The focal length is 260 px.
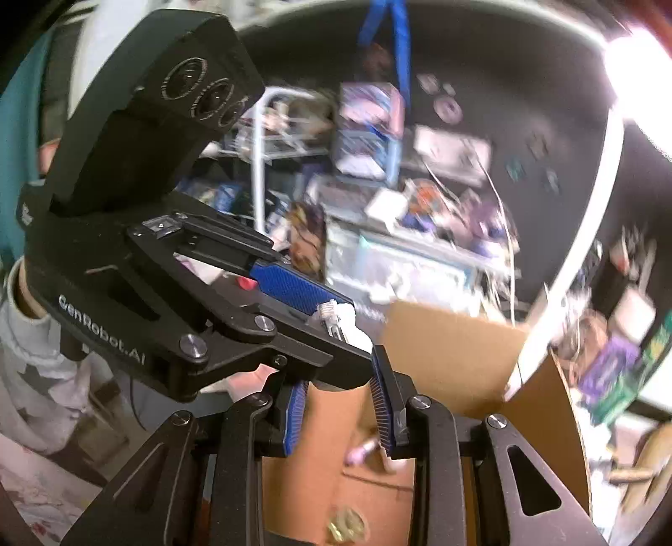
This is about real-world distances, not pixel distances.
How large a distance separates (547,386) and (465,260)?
236 mm

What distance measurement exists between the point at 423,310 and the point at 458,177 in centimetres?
39.7

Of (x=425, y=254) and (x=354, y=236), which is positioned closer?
(x=425, y=254)

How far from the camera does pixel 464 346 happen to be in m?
0.187

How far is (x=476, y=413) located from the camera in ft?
0.662

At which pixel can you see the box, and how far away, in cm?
(454, 349), 19.0 cm

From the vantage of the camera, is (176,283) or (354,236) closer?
(176,283)

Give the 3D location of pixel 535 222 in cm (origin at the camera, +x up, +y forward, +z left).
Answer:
(12.6, 38.6, -39.5)

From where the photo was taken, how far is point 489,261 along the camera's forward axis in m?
0.320

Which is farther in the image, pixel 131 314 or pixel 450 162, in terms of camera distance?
pixel 450 162

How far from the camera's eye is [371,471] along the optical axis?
0.219 metres

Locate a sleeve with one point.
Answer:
(25, 357)

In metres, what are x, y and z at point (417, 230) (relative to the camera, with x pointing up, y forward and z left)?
(0.086, 0.375, -0.126)

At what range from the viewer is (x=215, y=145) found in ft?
1.233

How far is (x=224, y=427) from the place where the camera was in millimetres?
61

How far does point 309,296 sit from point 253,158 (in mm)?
309

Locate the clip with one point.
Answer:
[351,319]

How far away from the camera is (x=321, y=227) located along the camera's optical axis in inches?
18.47

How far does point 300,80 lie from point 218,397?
0.632 metres

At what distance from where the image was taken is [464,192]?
45.1cm
